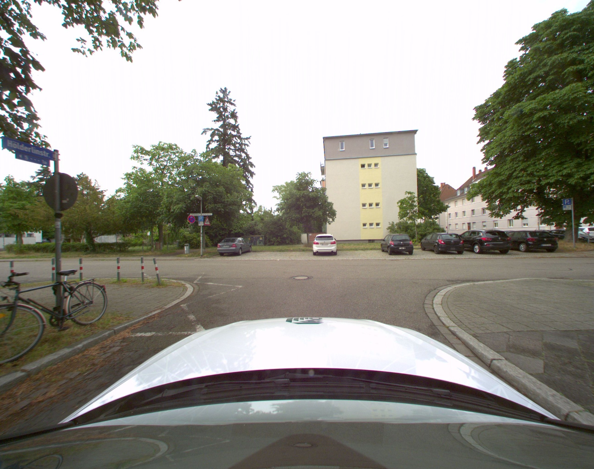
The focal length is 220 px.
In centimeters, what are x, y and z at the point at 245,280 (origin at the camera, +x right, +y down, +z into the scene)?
(-179, 152, 721)

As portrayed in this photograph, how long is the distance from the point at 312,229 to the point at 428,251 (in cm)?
5865

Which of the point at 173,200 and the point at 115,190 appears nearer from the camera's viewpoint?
the point at 173,200

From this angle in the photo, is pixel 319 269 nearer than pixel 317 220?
Yes

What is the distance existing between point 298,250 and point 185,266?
10.8 meters

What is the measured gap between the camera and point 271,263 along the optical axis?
11552 mm

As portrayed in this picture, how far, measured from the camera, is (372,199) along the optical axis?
31.1 metres

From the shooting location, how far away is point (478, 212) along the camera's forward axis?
167 feet

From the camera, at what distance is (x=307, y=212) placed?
2039 centimetres

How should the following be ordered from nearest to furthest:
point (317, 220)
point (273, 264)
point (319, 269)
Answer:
point (319, 269)
point (273, 264)
point (317, 220)

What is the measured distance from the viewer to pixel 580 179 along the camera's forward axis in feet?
44.1

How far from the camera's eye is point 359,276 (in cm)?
741

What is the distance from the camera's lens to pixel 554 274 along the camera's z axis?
7224 millimetres

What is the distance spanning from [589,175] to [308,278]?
62.5 feet

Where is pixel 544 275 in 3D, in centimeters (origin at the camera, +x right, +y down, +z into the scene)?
(765, 132, 699)

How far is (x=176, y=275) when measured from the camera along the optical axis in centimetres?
849

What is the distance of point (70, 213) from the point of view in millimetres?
18154

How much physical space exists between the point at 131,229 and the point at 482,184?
1229 inches

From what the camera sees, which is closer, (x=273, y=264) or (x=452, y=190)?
(x=273, y=264)

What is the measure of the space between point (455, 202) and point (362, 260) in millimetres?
61706

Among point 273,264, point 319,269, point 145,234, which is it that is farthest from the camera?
point 145,234

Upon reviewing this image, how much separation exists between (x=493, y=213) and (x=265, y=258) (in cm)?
2137

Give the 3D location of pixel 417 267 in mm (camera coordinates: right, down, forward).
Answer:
(4748, 1381, 9054)
